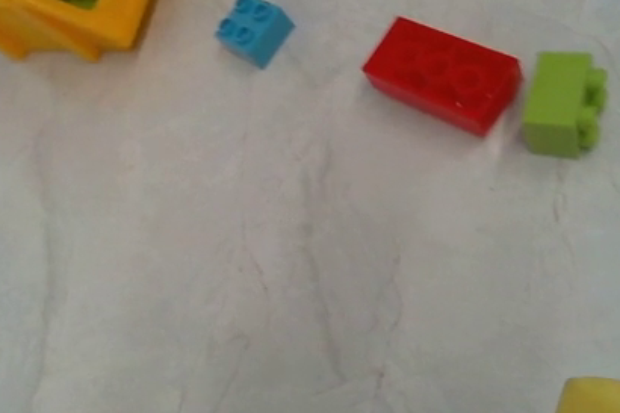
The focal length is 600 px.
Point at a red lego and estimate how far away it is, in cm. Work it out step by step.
Location: (461, 82)
Edges: (380, 44), (510, 102)
Span in pixels = sqrt((510 - 380)^2 + (102 - 44)^2) = 142 px
Physical span: about 6.5 cm
Distance = focal length * physical span / span in pixels = 600 * 6.5 / 142 = 27.5 cm
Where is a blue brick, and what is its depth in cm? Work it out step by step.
Location: (256, 26)
Edges: (231, 12), (280, 46)
Span in pixels = sqrt((280 - 231)^2 + (46 - 12)^2) = 60 px
Physical span: about 3.5 cm
Distance = focal length * physical span / span in pixels = 600 * 3.5 / 60 = 35.0 cm
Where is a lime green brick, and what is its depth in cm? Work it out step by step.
Location: (569, 94)
Edges: (556, 156), (573, 53)
Span in pixels = sqrt((573 - 556)^2 + (156 - 53)^2) = 104 px
Physical span: about 4.1 cm
Distance = focal length * physical span / span in pixels = 600 * 4.1 / 104 = 23.7 cm
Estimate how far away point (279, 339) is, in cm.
28.1
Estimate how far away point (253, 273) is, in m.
0.30
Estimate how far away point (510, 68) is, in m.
0.25
